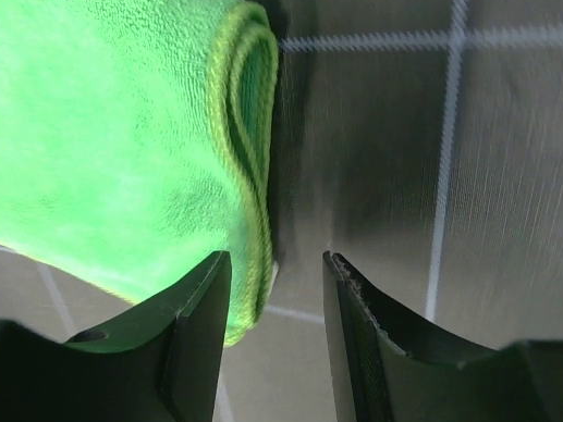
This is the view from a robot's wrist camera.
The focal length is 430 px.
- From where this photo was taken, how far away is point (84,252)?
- Looks like 184 mm.
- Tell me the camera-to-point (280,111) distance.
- The depth is 139 mm.
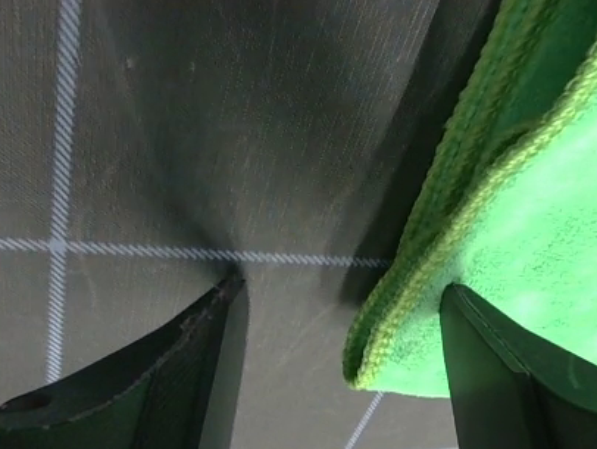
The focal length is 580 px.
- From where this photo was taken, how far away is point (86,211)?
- Looks like 129 mm.
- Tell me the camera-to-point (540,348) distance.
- The depth is 95 mm.
